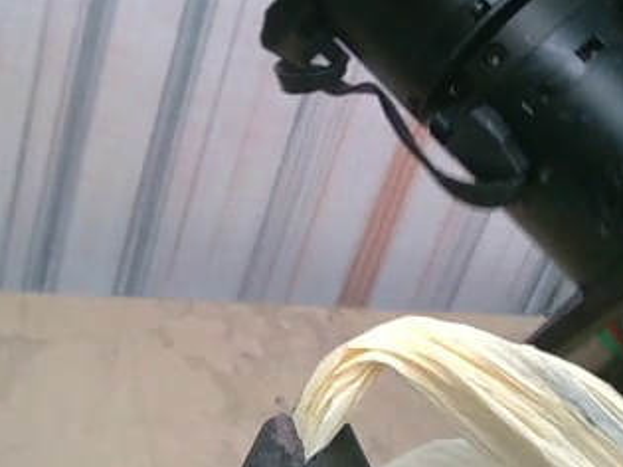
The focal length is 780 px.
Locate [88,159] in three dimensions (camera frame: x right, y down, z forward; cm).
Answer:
(-17.3, -5.8, 59.8)

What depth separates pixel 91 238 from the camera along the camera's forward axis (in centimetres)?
63.3

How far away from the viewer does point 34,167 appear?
1.918ft

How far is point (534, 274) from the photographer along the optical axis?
0.853 metres

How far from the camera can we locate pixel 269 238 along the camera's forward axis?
700 millimetres

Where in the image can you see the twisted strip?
(538, 420)

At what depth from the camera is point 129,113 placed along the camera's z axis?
23.31 inches

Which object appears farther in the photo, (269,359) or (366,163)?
(366,163)

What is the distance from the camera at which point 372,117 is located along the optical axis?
0.678m

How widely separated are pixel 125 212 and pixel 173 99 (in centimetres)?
10.2

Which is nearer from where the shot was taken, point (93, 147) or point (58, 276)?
point (93, 147)

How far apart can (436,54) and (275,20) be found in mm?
44

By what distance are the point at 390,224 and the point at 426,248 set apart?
0.178ft

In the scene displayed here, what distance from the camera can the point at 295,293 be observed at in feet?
2.431

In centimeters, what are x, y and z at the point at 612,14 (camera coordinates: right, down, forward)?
(6.6, -4.8, 16.9)

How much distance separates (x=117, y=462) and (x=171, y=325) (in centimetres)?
14.6

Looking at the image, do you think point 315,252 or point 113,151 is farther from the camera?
point 315,252

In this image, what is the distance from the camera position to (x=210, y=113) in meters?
0.617
